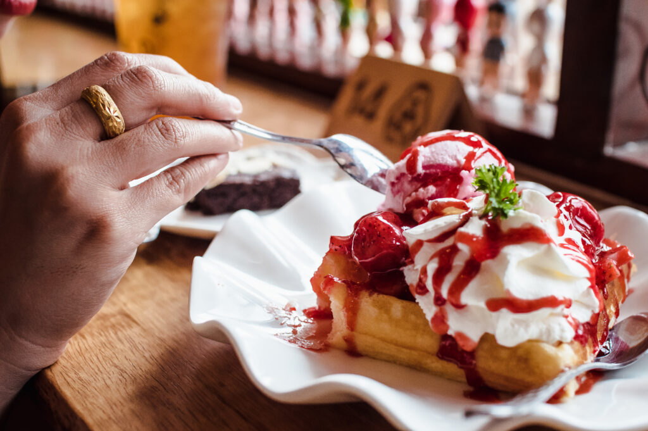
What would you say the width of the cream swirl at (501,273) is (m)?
0.069 metres
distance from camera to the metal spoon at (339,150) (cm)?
42.6 centimetres
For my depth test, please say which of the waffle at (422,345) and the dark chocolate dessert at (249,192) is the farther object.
the dark chocolate dessert
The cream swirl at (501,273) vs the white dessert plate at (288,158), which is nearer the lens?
the cream swirl
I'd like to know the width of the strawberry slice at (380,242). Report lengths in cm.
2.4 centimetres
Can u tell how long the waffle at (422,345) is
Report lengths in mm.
107 millimetres
